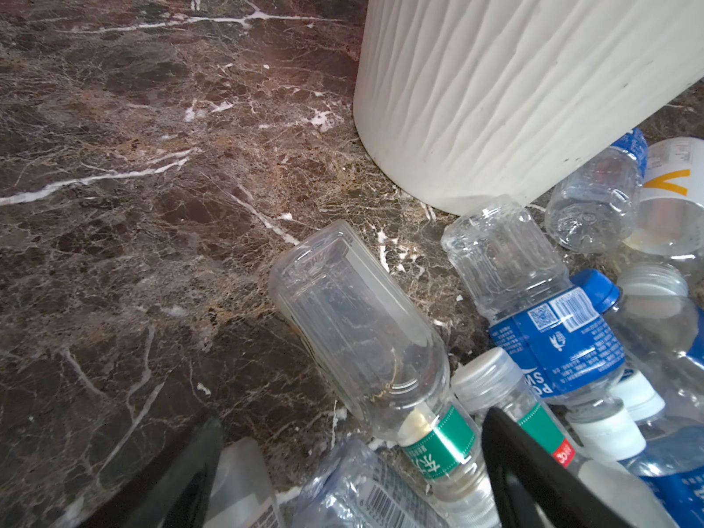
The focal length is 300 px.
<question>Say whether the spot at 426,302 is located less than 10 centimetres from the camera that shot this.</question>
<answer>Nope.</answer>
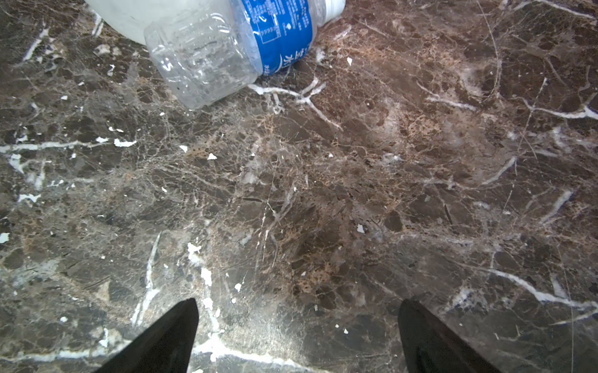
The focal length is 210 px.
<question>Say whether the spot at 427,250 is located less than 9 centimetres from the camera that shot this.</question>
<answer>Nope.</answer>
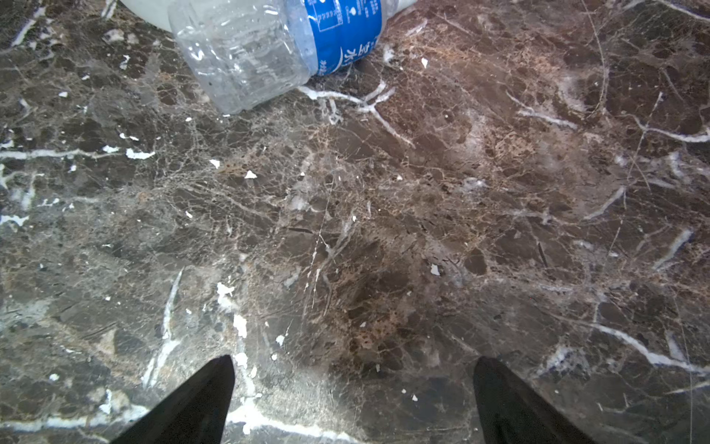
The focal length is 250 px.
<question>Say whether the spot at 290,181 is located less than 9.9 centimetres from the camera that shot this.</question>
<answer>Nope.</answer>
